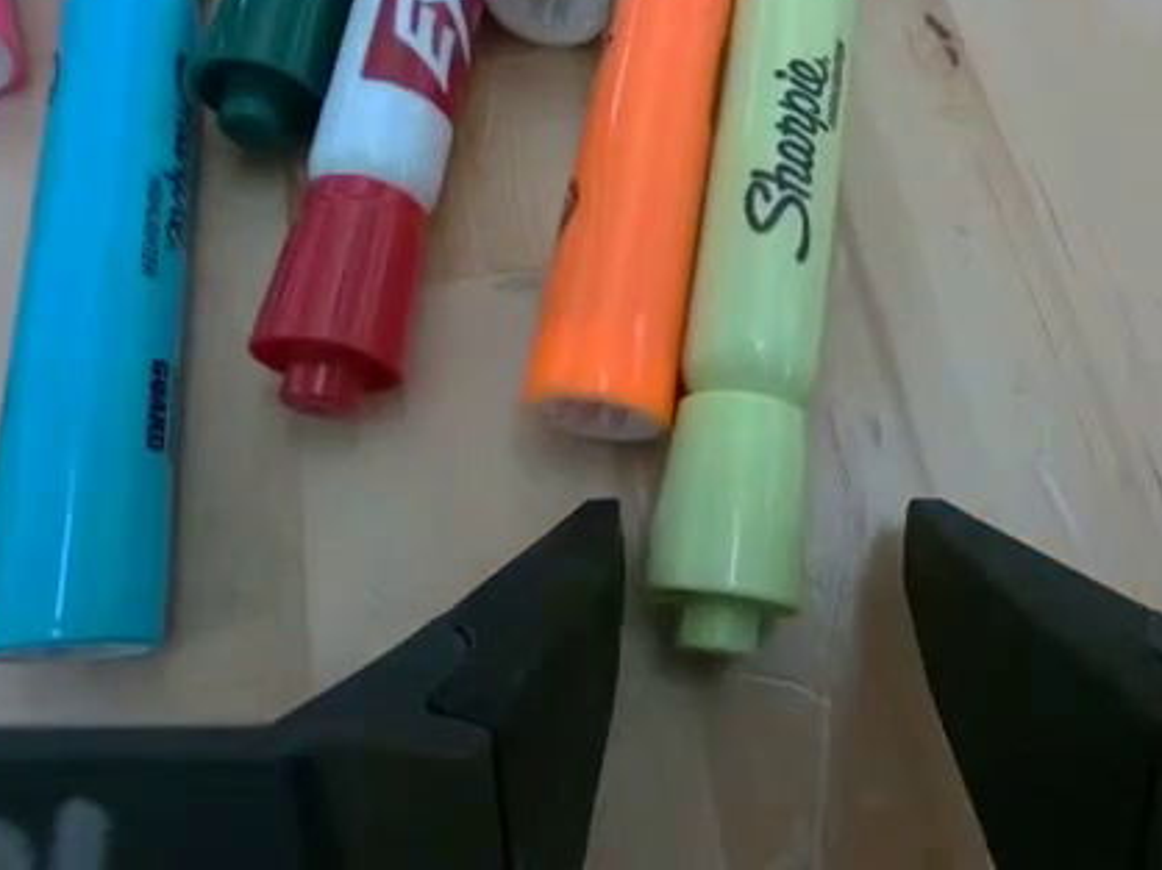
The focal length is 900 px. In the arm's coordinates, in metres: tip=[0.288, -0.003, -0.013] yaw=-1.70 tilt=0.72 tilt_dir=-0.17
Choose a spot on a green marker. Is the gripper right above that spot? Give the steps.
Green marker: at (726, 523)
Spot straight below the gripper: (766, 528)
Gap right in the picture ≈ -0.005 m
Gap up in the picture ≈ -0.001 m
Picture right, in the arm's axes = (cos(yaw), sin(yaw)) = (cos(-1.70), sin(-1.70)) = (-0.129, -0.992)
Picture up, in the arm's axes = (-sin(yaw), cos(yaw)) = (0.992, -0.129)
Move = gap right × picture right + gap up × picture up = -0.005 × (-0.129, -0.992) + (-0.001) × (0.992, -0.129) = (0.000, 0.005) m
Target = tip + move = (0.288, -0.003) + (0.000, 0.005) = (0.288, 0.002) m
Length of the move = √(0.000² + 0.005²) = 0.005 m
Lined up (within 0.02 m)? 0.005 < 0.02, so yes
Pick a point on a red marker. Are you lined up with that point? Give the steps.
Red marker: at (332, 323)
Spot straight below the gripper: (766, 528)
Gap right in the picture ≈ -0.051 m
Gap up in the picture ≈ 0.022 m
Picture right, in the arm's axes = (cos(yaw), sin(yaw)) = (cos(-1.70), sin(-1.70)) = (-0.129, -0.992)
Picture up, in the arm's axes = (-sin(yaw), cos(yaw)) = (0.992, -0.129)
Move = gap right × picture right + gap up × picture up = -0.051 × (-0.129, -0.992) + 0.022 × (0.992, -0.129) = (0.028, 0.048) m
Target = tip + move = (0.288, -0.003) + (0.028, 0.048) = (0.316, 0.045) m
Length of the move = √(0.028² + 0.048²) = 0.056 m
Lined up (within 0.02 m)? 0.056 ≥ 0.02, so no
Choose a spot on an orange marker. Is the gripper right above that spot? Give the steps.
Orange marker: at (604, 368)
Spot straight below the gripper: (766, 528)
Gap right in the picture ≈ -0.019 m
Gap up in the picture ≈ 0.017 m
Picture right, in the arm's axes = (cos(yaw), sin(yaw)) = (cos(-1.70), sin(-1.70)) = (-0.129, -0.992)
Picture up, in the arm's axes = (-sin(yaw), cos(yaw)) = (0.992, -0.129)
Move = gap right × picture right + gap up × picture up = -0.019 × (-0.129, -0.992) + 0.017 × (0.992, -0.129) = (0.019, 0.017) m
Target = tip + move = (0.288, -0.003) + (0.019, 0.017) = (0.307, 0.014) m
Length of the move = √(0.019² + 0.017²) = 0.025 m
Lined up (within 0.02 m)? 0.025 ≥ 0.02, so no
